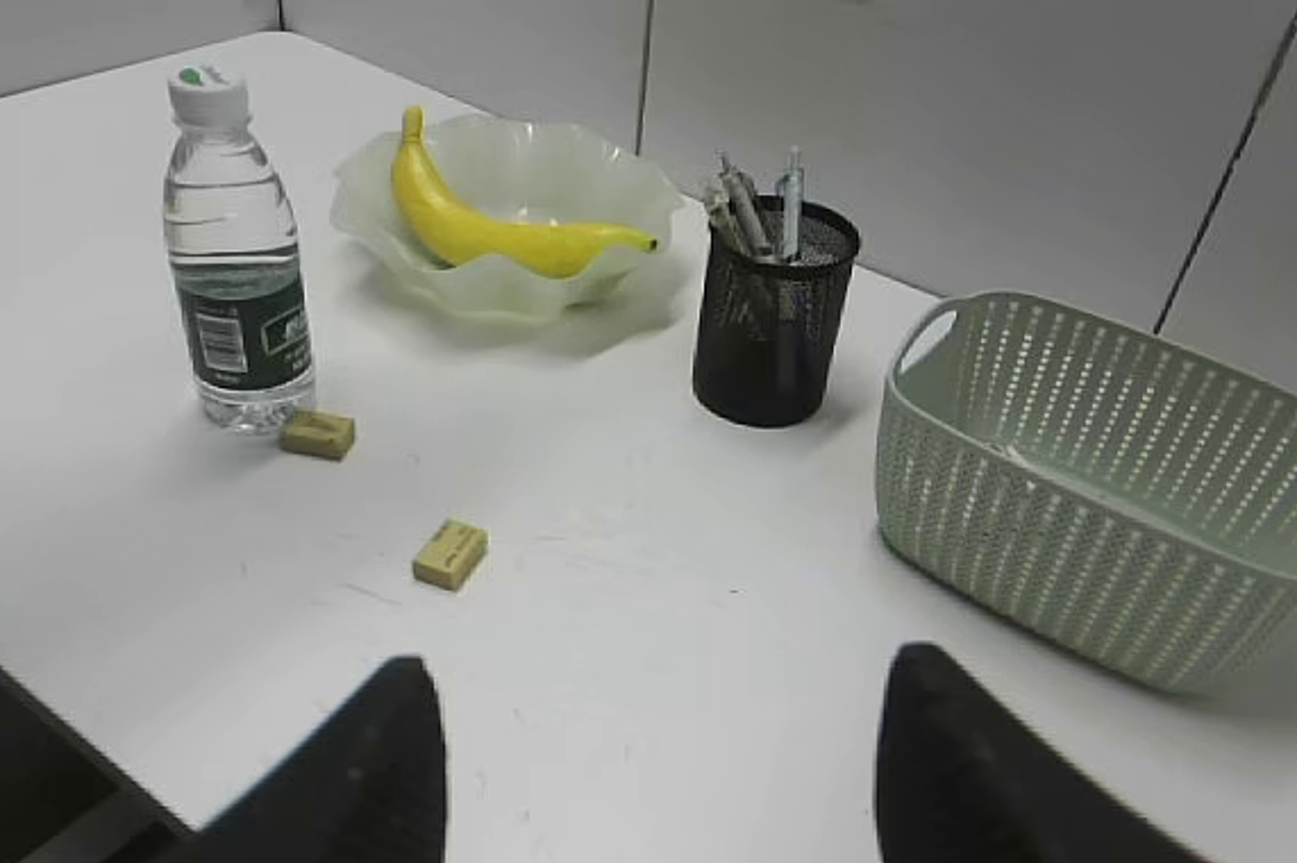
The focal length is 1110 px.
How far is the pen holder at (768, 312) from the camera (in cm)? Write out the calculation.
Real size ≈ 7.3 cm
Edge pixels: (703, 303), (838, 323)
Size in pixels = √((838 − 703)² + (323 − 303)²) = 136 px
Distance = focal length × real size / size in pixels = 1110 × 7.3 / 136 = 59.6 cm
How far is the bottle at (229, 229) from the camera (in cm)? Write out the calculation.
Real size ≈ 17.1 cm
Edge pixels: (197, 67), (269, 430)
Size in pixels = √((269 − 197)² + (430 − 67)²) = 370 px
Distance = focal length × real size / size in pixels = 1110 × 17.1 / 370 = 51.3 cm
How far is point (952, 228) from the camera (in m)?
0.73
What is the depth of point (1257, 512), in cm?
55.1
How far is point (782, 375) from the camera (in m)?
0.60
